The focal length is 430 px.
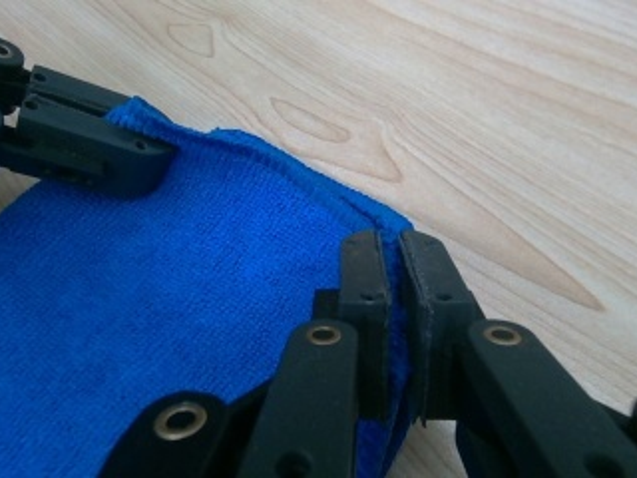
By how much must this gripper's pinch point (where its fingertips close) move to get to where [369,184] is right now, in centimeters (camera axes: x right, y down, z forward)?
(0.0, -2.5, 3.5)

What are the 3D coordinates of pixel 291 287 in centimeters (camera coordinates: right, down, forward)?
(-0.7, 1.3, 11.2)

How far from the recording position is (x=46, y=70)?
0.129 metres

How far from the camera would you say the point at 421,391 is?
0.078 meters

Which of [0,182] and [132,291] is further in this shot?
[0,182]

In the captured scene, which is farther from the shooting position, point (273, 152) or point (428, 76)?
point (428, 76)

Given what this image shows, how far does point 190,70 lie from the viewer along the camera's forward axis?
182 millimetres

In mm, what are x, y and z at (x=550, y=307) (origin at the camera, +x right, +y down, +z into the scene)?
(67, 20, 120)

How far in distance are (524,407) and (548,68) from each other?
0.483 ft

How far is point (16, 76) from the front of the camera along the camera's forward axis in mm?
129

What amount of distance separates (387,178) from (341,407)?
0.337ft

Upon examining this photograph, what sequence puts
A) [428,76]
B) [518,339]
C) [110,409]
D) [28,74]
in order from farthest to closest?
[428,76], [28,74], [110,409], [518,339]

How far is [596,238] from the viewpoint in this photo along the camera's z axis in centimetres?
12.7

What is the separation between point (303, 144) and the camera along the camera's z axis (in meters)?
0.158

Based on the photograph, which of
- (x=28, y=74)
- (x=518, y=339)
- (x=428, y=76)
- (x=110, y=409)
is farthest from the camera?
(x=428, y=76)

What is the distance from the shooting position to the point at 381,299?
7.6cm

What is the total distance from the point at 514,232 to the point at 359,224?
52mm

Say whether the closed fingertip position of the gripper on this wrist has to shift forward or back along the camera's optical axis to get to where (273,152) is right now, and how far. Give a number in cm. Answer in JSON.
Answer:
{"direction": "forward", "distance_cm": 2.1}

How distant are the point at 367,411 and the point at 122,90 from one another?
0.166m

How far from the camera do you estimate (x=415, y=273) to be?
84mm

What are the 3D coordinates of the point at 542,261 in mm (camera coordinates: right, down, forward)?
(68, 7, 126)

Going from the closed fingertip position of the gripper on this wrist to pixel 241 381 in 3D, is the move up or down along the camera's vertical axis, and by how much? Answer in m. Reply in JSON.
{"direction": "down", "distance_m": 0.026}

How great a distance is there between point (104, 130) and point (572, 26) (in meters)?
0.174

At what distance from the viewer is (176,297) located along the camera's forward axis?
11.7 centimetres

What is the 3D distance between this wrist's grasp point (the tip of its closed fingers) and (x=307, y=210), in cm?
2.8

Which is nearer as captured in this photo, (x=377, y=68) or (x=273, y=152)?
(x=273, y=152)
